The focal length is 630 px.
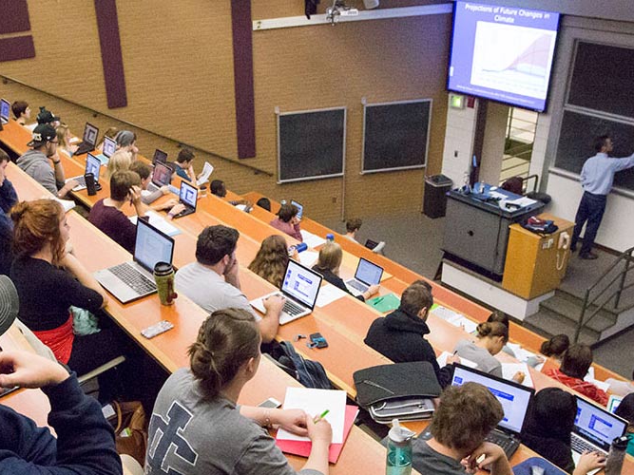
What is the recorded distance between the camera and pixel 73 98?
869 cm

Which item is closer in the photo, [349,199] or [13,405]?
[13,405]

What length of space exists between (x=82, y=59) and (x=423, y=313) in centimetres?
670

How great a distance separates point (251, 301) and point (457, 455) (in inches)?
65.2

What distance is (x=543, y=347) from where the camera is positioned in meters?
5.87

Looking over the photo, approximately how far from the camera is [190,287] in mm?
3599

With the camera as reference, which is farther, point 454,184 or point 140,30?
point 454,184

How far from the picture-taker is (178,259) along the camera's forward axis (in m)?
4.48

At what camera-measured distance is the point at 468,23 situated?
31.3 feet

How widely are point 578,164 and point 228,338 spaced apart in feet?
26.4

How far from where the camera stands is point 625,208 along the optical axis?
852cm

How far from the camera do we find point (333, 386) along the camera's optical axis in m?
3.26

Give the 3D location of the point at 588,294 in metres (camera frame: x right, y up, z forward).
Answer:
(3.05, -0.65, 7.19)

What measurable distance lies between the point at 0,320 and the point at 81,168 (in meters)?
5.44

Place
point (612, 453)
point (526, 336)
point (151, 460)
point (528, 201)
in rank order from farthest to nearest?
point (528, 201) → point (526, 336) → point (612, 453) → point (151, 460)

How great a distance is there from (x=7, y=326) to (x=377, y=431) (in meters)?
2.19

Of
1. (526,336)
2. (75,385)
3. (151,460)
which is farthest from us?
(526,336)

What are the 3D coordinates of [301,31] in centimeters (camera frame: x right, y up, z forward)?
(-24, 314, 954)

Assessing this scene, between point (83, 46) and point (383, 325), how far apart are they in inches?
262

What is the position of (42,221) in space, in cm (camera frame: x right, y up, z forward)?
(-132, 8, 295)

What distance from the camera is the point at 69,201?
500 cm

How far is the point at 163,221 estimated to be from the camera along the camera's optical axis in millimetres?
5282
